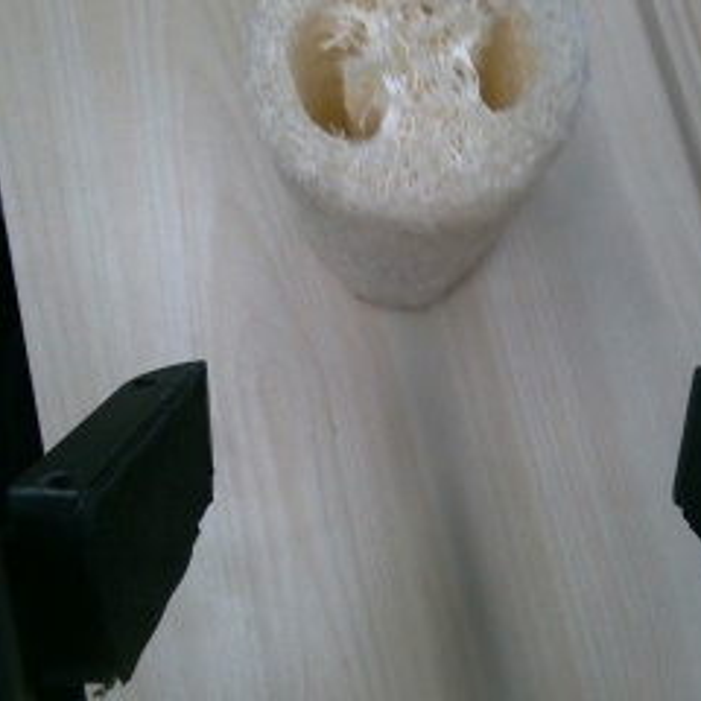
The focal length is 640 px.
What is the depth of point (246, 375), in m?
0.19
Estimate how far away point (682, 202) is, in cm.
18.6
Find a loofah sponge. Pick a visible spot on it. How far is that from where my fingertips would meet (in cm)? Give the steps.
Where the fingertips would meet: at (431, 387), depth ≈ 11.2 cm
Loofah sponge: at (416, 92), depth ≈ 11.4 cm
Ahead = object depth - fingertip depth = 11.4 - 11.2 = 0.2 cm
Right of the fingertips ≈ -0.3 cm
Down from the fingertips ≈ -5.3 cm
Total distance = sqrt(ahead^2 + right^2 + down^2) = sqrt(0.2^2 + (-0.3)^2 + (-5.3)^2) = 5.3 cm
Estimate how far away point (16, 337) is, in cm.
30.0
